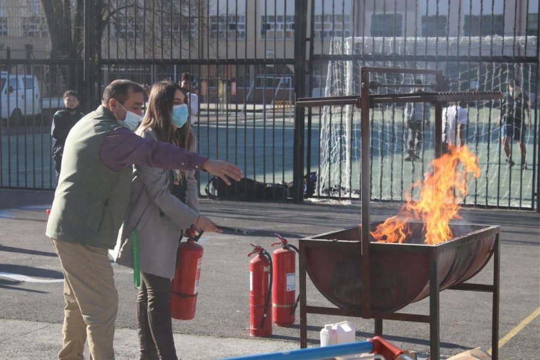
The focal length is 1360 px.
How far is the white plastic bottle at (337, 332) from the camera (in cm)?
780.0
